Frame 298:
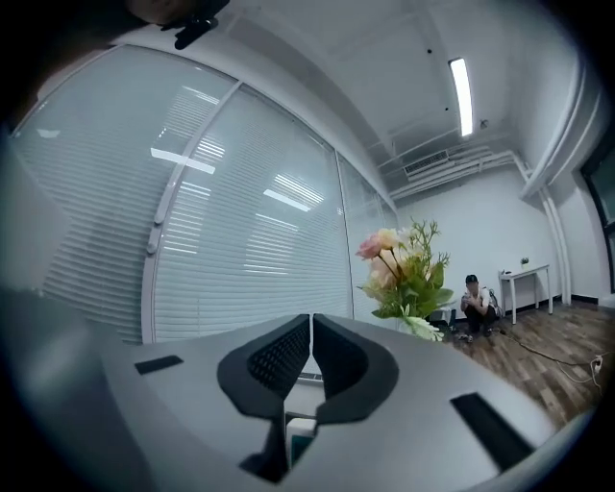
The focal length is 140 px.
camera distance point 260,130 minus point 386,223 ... -135.1 centimeters
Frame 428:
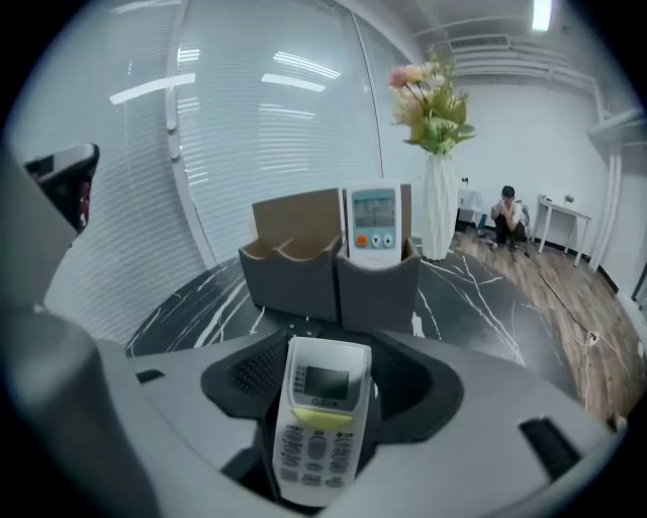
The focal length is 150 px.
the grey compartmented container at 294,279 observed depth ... 20.1 centimeters
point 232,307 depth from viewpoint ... 25.8 centimeters
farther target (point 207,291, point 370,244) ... Point 207,291
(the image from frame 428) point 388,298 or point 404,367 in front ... Point 404,367
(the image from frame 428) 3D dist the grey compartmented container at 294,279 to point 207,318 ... 20.2 centimeters
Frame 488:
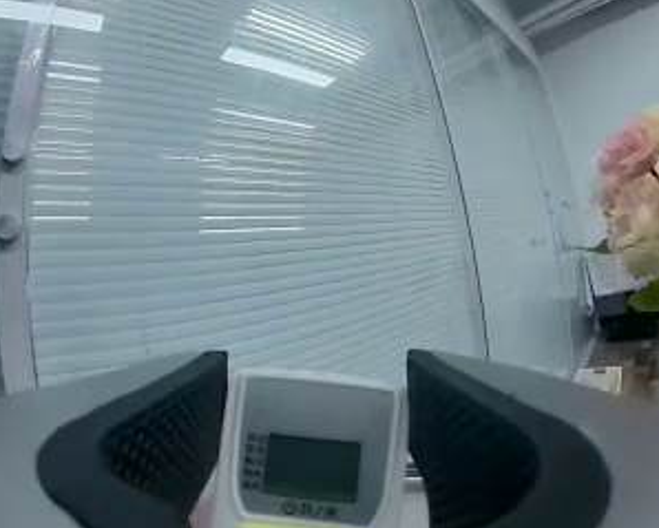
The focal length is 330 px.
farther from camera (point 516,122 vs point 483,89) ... Point 516,122
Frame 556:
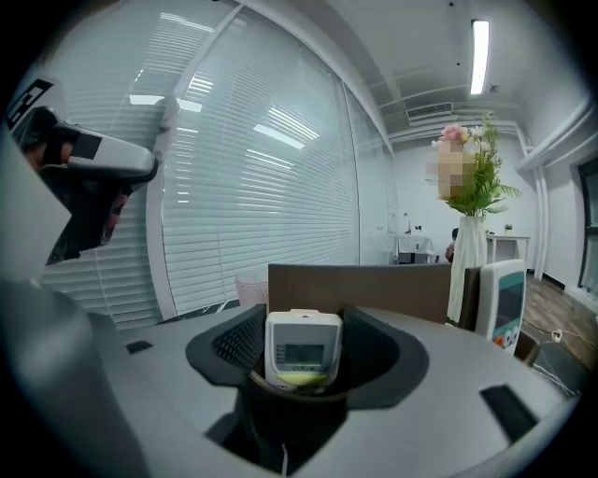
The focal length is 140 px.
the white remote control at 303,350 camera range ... 9.1 centimeters
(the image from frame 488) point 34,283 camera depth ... 33.7 centimeters
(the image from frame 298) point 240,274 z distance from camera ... 53.3 centimeters
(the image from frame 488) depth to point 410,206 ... 83.4 centimeters
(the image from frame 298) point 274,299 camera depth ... 60.5 centimeters
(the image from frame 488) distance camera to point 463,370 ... 8.2 centimeters
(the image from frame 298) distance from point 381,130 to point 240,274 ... 289.5 centimeters
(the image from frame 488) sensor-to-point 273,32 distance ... 59.2 centimeters
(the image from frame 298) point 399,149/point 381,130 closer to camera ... Point 381,130
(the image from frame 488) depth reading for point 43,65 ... 31.8 centimeters
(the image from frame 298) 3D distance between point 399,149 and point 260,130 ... 273.3 centimeters
